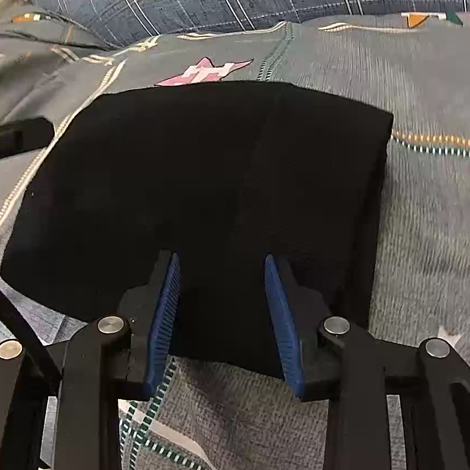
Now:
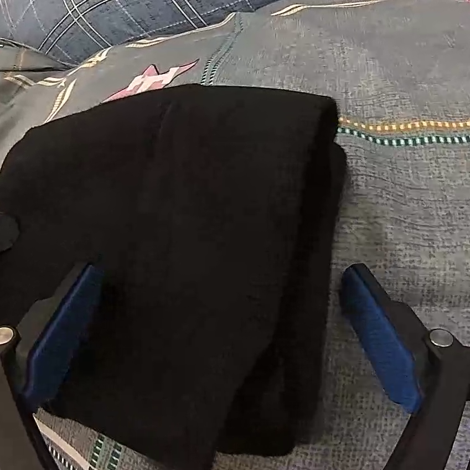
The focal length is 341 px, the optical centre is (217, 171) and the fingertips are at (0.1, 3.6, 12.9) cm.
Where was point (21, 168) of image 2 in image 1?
[86, 136]
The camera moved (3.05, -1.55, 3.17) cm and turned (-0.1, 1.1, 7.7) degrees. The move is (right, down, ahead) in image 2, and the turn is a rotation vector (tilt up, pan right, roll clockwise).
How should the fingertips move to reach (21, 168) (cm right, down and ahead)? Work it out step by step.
In image 1: (86, 136)
Lens distortion: too large to triangulate
Depth by eye ≈ 17.1 cm
Right of the camera ≈ -11.1 cm
Down from the camera ≈ -0.2 cm
From the fingertips = (right, down, depth) − fingertips = (-11.1, -0.2, 17.1) − (0.1, 3.6, 12.9) = (-11.2, -3.8, 4.2) cm
Between the fingers? no
